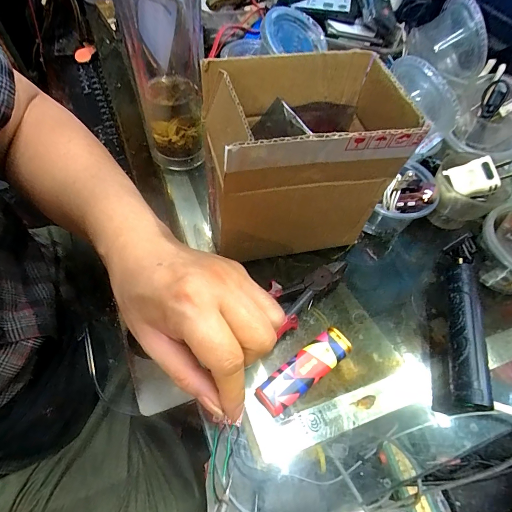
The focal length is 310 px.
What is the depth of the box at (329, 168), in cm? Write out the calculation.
Edges: (204, 130), (428, 130)
True span ≈ 18.0 cm
Apparent span = 428 − 204 = 224 px
Distance from the camera = focal length × true span / apparent span = 310 × 18.0 / 224 = 24.9 cm
